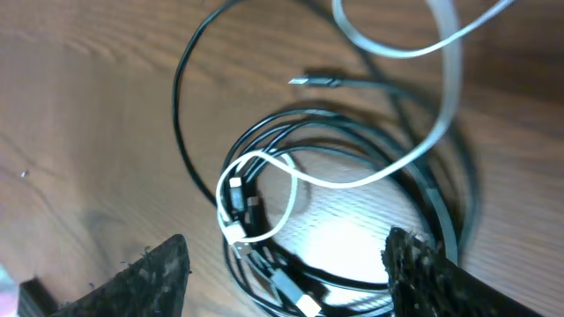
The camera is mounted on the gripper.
i need the depth for the spot at (45, 288)
=> roughly 45.9cm
depth from camera for the spot at (213, 169)
=> roughly 25.9cm
which one closer to camera, the spot at (466, 140) or the spot at (174, 120)?
=> the spot at (466, 140)
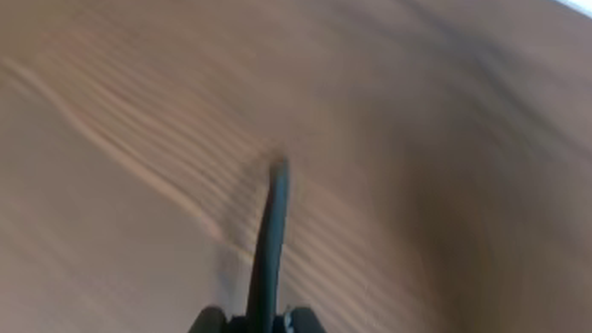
i need the depth for the spot at (89, 41)
=> roughly 47.1cm
depth from camera for the spot at (144, 306)
=> roughly 39.1cm
which one closer to camera, the spot at (328, 38) or the spot at (541, 313)?
=> the spot at (541, 313)
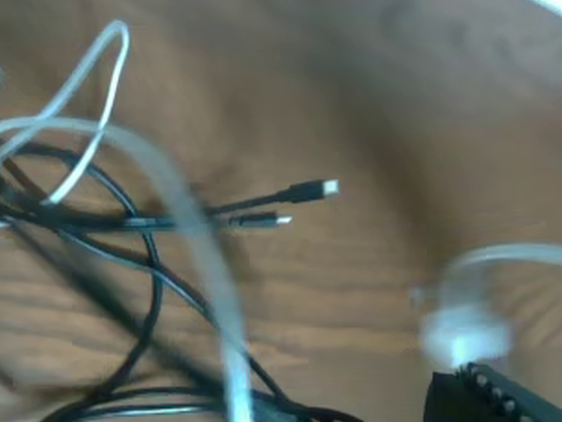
i need the depth for the spot at (390, 295)
=> roughly 45.7cm
depth from camera for the spot at (457, 258)
=> roughly 51.6cm
which one closer to camera, the spot at (492, 56) or the spot at (243, 341)?
=> the spot at (243, 341)
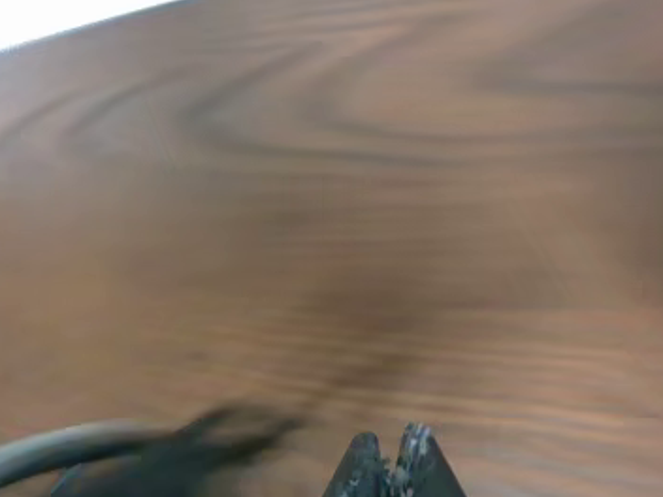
i need the depth for the spot at (645, 155)
=> roughly 25.2cm
depth from camera for the spot at (407, 170)
=> roughly 30.9cm
which one closer to camera, the spot at (0, 464) or the spot at (392, 296)?
=> the spot at (392, 296)
